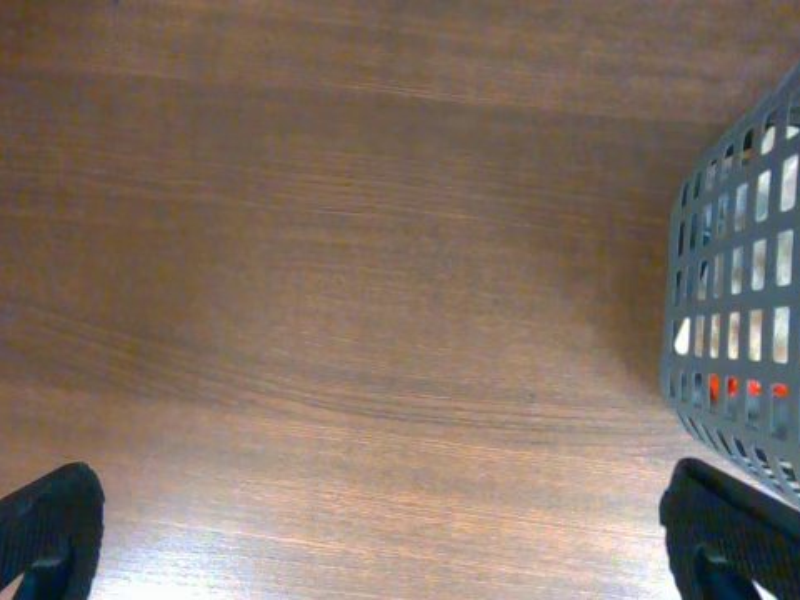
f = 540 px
the laundry basket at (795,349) sideways distance from gripper (centimeters; count right as positive) ... 16.4
depth of the laundry basket (centimeters) ... 22.1
